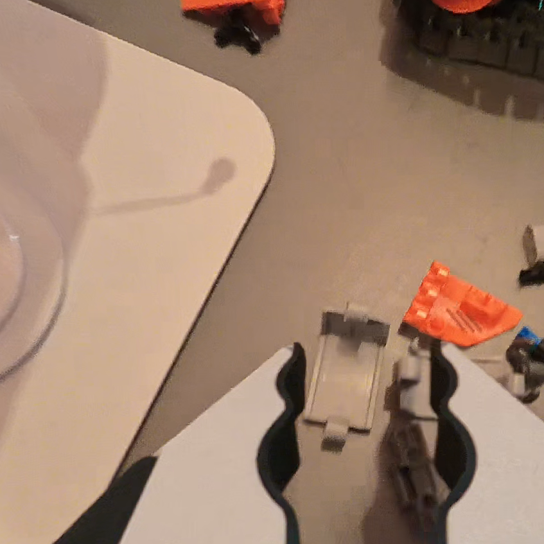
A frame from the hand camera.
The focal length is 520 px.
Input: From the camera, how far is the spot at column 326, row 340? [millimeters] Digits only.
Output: 187
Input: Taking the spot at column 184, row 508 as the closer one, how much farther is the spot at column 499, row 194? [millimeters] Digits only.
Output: 126
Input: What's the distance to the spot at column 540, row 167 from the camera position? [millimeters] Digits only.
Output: 207
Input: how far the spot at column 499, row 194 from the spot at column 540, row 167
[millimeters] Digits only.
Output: 21
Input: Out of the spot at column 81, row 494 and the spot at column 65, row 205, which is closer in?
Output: spot at column 81, row 494
